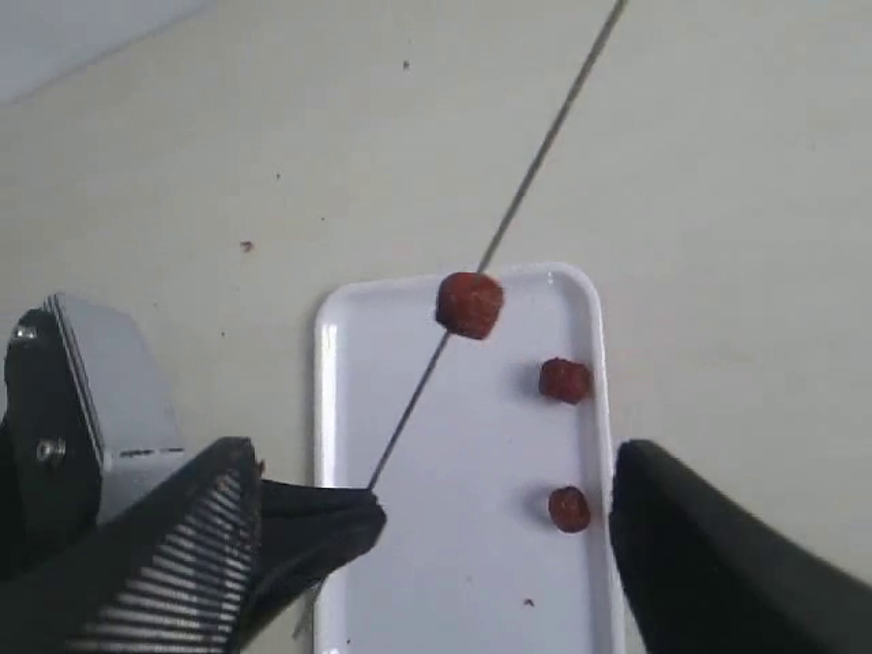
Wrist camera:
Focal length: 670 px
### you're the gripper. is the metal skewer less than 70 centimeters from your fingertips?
yes

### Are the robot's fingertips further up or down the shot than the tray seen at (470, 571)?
up

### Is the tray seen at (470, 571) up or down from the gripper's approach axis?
down

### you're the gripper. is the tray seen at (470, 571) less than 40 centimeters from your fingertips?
yes

